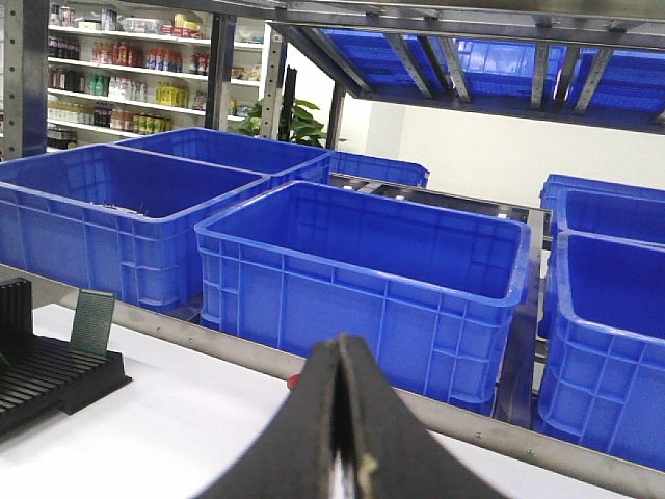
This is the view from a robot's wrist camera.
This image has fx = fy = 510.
For this image, determine the depth of point (296, 269). 64 centimetres
For this image, determine the depth of point (584, 429). 56 centimetres
For this image, determine the depth of point (429, 23). 142 centimetres
For this image, determine the depth of point (507, 63). 190 centimetres
